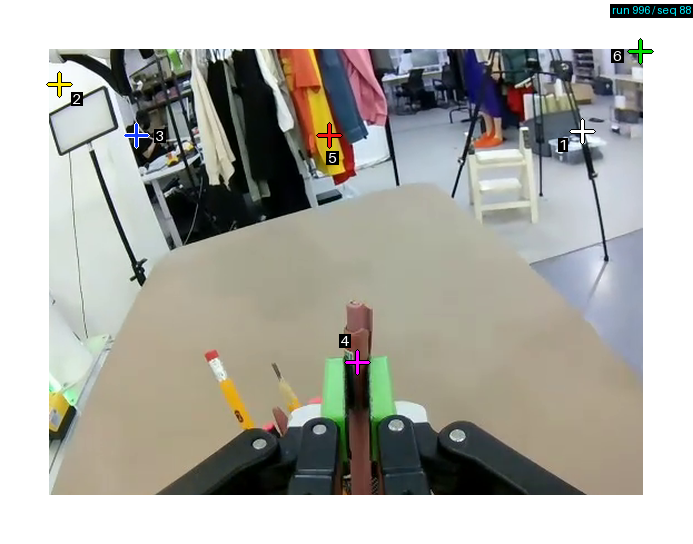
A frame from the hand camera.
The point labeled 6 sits three hundred seventeen centimetres from the camera.
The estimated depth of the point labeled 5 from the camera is one hundred sixty-three centimetres.
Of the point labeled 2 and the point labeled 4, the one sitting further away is the point labeled 2.
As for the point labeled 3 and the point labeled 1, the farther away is the point labeled 3.
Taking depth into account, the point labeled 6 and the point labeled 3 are five hundred eighty-three centimetres apart.
